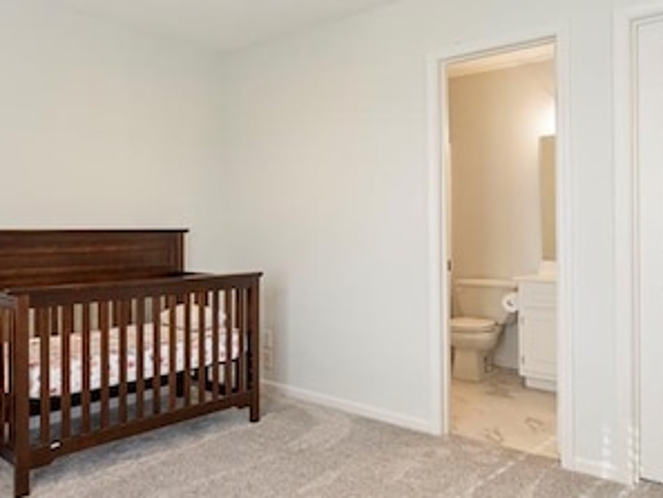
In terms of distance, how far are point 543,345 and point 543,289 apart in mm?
365

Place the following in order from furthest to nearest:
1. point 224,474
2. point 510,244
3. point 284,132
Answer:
1. point 510,244
2. point 284,132
3. point 224,474

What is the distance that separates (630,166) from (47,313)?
256 cm

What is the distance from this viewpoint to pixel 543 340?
14.5 feet

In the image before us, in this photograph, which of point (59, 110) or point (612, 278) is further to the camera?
point (59, 110)

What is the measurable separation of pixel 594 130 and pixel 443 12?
1.02 m

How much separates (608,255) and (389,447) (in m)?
1.36

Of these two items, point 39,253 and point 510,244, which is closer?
point 39,253

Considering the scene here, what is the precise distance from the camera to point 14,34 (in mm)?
3237

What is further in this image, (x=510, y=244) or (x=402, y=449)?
(x=510, y=244)

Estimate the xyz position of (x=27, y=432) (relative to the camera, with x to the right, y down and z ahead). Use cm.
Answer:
(-126, 75, 255)

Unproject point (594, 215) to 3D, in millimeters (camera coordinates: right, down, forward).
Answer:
(1138, -154, 2945)

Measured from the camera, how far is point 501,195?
5.06 metres

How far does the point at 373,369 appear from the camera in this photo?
375 cm

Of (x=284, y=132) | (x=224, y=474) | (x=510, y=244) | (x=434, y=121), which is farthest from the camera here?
(x=510, y=244)

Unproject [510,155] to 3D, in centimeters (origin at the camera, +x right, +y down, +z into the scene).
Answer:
(133, -72, 502)

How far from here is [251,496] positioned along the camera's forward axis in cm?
261

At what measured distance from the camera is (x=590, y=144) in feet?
9.63

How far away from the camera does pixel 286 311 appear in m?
4.19

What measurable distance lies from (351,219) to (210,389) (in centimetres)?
127

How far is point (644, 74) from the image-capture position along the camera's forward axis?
2.85 meters

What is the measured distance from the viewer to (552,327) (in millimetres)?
4368

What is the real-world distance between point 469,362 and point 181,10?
3.09 metres
